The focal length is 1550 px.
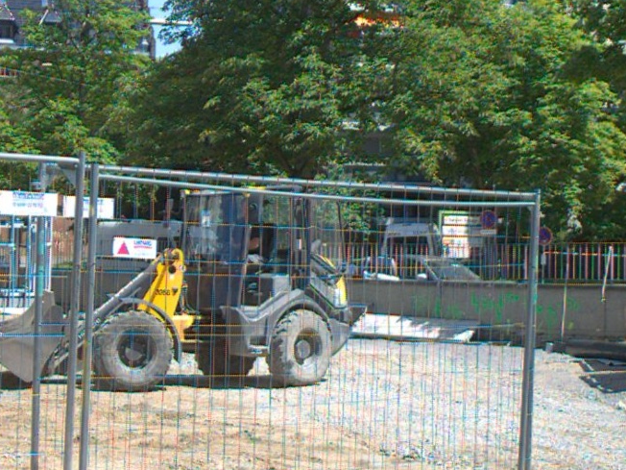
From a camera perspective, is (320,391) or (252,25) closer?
(320,391)

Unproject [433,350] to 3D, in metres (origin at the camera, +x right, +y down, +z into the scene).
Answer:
(2.07, 1.89, 26.94)

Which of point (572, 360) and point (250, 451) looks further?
point (572, 360)

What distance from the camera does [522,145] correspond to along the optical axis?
53.7 metres

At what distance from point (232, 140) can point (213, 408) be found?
24.0 metres

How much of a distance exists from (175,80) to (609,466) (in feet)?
99.9

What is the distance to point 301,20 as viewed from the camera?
132ft

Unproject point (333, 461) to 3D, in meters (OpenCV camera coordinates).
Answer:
(0.17, 1.84, 13.20)

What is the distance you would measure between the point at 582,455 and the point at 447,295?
17953 millimetres

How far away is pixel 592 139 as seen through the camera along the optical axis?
55.8 metres

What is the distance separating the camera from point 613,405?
57.6 feet

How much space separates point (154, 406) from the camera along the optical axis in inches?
648

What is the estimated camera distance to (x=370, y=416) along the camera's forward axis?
16.5 metres

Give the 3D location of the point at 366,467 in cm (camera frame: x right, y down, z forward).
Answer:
(44, 183, 1281)

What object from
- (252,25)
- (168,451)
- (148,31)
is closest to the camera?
(168,451)

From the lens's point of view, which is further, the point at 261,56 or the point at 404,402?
the point at 261,56

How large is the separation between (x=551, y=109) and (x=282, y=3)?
1853 centimetres

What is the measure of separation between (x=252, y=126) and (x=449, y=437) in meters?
26.3

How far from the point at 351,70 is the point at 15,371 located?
2170cm

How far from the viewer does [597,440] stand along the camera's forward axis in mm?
14585

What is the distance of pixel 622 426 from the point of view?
15752mm

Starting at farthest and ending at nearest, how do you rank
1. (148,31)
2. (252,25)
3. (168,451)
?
(148,31) > (252,25) > (168,451)

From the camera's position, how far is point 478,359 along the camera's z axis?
990 inches
